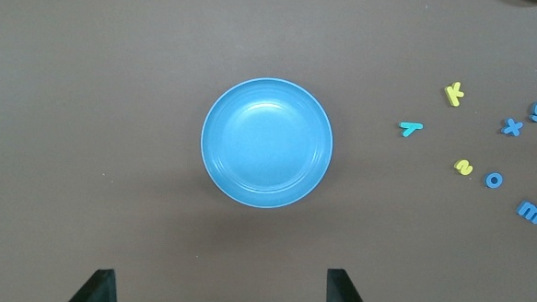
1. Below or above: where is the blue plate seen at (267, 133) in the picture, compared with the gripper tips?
Above
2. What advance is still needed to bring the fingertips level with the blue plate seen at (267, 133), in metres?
Around 0.394 metres
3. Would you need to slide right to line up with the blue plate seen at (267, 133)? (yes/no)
Yes
